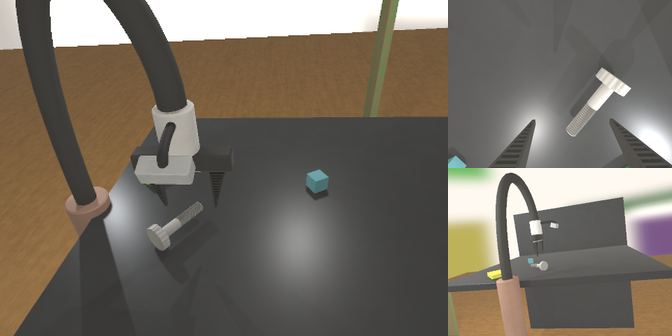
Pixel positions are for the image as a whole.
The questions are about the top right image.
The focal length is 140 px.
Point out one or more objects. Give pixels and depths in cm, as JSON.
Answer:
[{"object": "bolt", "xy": [597, 99], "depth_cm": 19.6}]

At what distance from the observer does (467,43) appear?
0.203m

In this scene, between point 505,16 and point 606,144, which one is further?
point 606,144

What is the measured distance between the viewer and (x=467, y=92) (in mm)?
229

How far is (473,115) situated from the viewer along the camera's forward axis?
0.244 metres

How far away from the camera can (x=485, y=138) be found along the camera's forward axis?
0.856 ft

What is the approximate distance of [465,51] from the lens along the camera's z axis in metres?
0.206

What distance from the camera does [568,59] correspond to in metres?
0.210

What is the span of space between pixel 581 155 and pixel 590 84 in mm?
149

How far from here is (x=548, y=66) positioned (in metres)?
0.214

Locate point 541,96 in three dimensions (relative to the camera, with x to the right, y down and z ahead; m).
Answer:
(-0.031, 0.021, 0.231)

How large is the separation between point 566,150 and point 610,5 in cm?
25.4

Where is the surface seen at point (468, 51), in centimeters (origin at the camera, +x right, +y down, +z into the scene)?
(-13.5, -4.9, 20.6)

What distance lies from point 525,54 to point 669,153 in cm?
32.6

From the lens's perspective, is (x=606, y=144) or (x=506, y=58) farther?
(x=606, y=144)

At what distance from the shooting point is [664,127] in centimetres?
25.1

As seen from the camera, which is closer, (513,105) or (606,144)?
(513,105)

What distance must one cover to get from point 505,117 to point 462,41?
136mm
